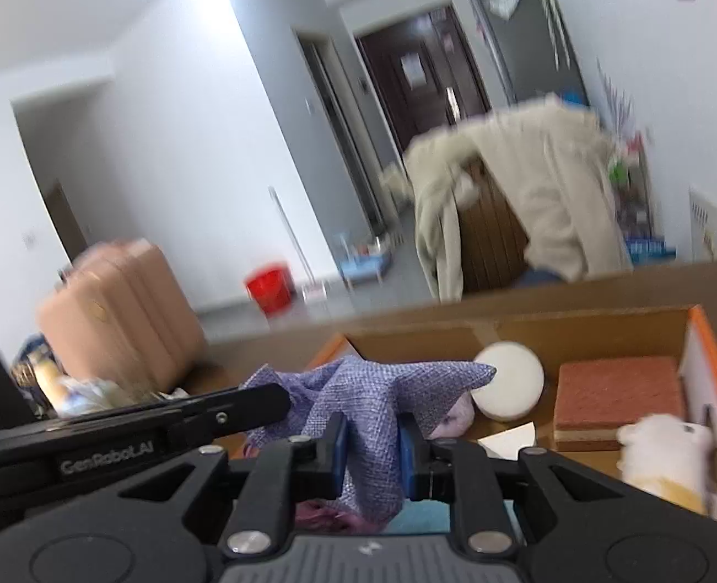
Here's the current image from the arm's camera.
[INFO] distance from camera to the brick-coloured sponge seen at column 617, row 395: 0.8 feet
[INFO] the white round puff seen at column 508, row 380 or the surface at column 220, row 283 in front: the white round puff seen at column 508, row 380
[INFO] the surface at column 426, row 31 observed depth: 12.4 feet
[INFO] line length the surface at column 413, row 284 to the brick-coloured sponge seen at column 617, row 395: 7.6 feet
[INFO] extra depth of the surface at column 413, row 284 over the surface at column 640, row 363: 7.6 feet
